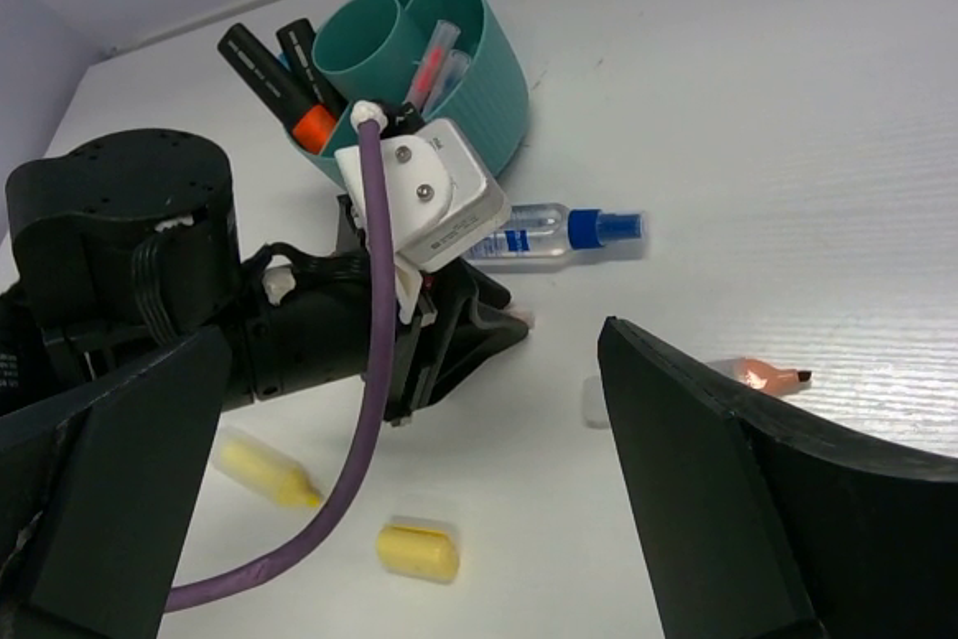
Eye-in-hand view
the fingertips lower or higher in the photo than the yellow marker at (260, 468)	Higher
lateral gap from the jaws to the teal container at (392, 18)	Left 1.9 cm
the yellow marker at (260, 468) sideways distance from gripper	Left 10.3 cm
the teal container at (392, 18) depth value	39.4 cm
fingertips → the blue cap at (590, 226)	23.1 cm
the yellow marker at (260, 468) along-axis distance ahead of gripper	7.8 cm
